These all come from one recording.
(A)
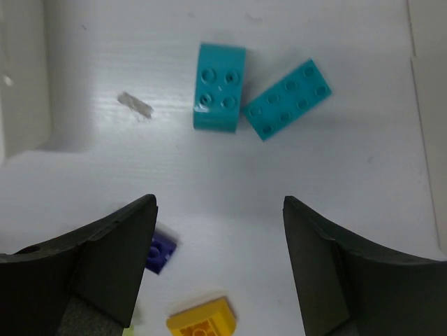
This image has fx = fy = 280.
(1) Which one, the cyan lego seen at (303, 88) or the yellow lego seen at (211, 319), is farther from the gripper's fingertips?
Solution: The yellow lego.
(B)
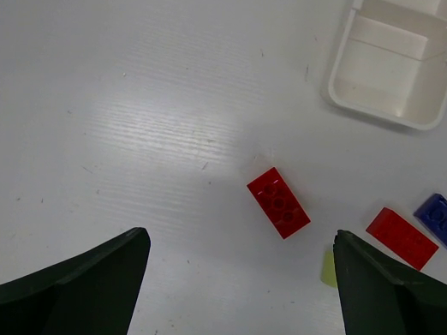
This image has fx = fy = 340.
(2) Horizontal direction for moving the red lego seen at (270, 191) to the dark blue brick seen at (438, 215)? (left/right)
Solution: Right.
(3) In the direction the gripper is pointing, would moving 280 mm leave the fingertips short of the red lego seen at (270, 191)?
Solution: No.
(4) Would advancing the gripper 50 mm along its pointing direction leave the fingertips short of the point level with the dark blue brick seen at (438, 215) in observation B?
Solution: Yes.
